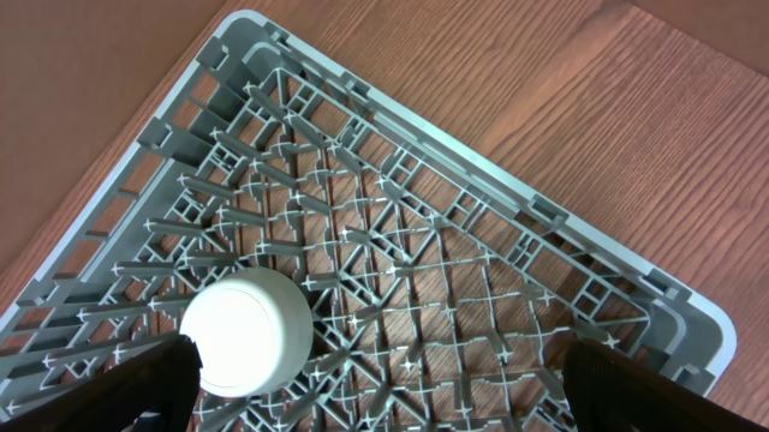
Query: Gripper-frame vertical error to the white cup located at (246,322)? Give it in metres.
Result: 0.146 down
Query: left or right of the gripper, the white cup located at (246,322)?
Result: left
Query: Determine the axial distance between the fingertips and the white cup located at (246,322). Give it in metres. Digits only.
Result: 0.186
